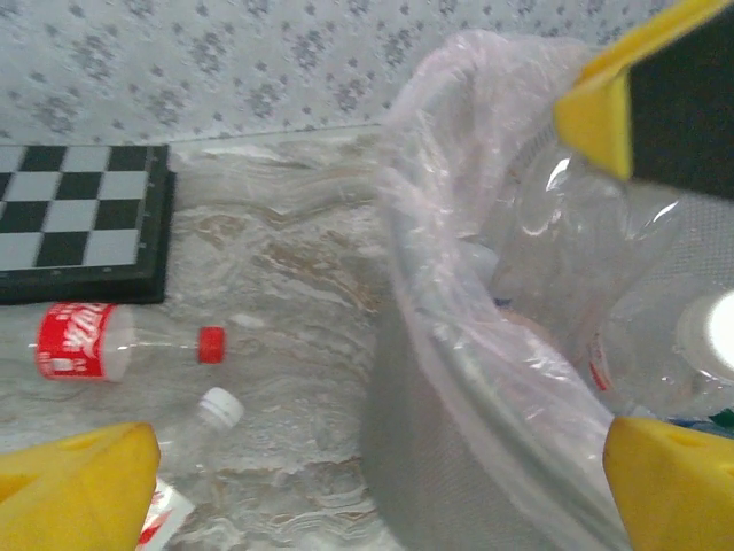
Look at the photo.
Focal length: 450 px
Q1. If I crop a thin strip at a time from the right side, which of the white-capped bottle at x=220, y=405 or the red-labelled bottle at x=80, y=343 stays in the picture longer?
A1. the red-labelled bottle

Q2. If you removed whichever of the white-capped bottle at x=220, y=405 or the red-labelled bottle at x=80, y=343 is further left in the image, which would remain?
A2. the white-capped bottle

